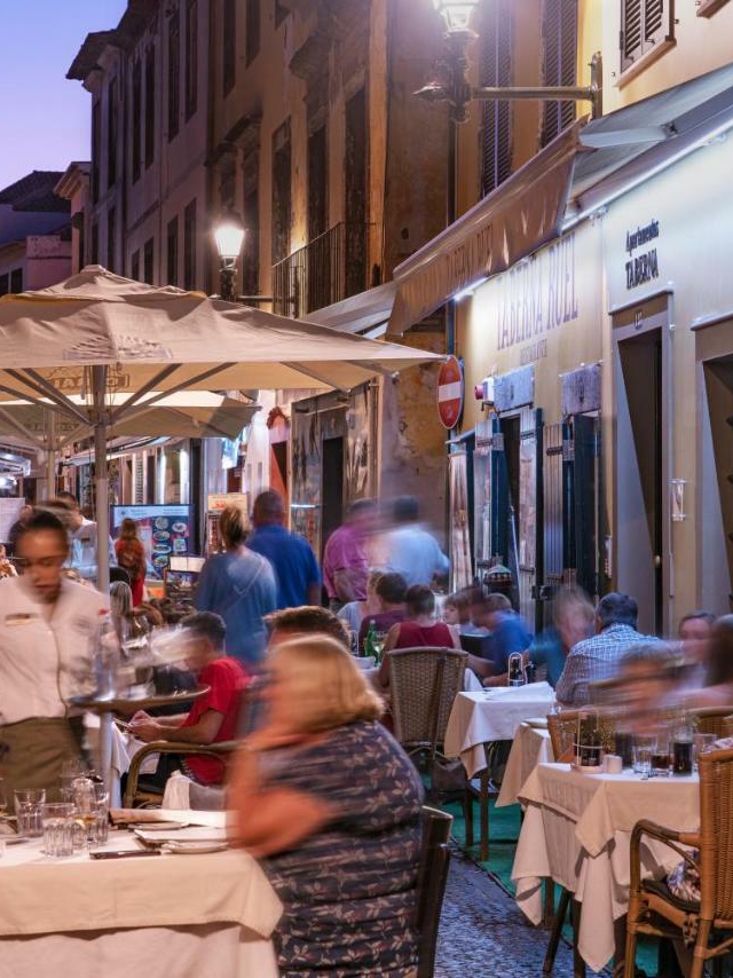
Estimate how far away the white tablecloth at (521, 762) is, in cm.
853.1
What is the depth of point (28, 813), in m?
5.531
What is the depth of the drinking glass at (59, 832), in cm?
527.3
